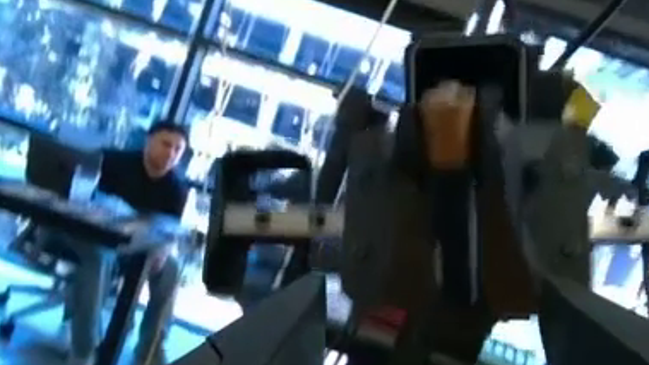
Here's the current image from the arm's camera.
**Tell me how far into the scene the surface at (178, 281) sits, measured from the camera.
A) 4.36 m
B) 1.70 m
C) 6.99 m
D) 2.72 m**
D

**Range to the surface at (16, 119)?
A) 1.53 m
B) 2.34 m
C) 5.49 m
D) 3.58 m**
D

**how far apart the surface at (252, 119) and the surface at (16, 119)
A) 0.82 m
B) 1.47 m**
B

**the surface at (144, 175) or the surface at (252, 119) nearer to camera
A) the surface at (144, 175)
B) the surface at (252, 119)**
A

